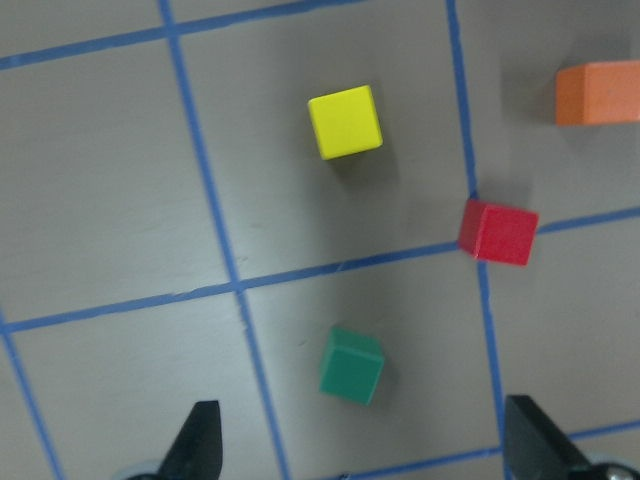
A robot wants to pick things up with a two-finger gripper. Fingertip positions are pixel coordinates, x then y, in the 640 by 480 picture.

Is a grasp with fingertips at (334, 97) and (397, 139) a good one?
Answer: No

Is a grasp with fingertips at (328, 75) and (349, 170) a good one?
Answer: Yes

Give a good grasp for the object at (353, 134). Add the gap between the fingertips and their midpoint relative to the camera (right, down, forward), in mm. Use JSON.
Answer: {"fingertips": [[304, 133], [384, 113]], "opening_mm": 73, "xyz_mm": [14, -103, 416]}

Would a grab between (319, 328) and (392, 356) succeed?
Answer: Yes

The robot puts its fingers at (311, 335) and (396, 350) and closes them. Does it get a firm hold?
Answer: Yes

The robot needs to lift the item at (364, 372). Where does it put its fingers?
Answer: [[315, 349], [383, 369]]

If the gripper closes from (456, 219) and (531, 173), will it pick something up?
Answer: No

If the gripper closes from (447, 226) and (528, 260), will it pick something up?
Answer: Yes

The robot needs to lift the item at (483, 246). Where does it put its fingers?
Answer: [[485, 270], [502, 184]]

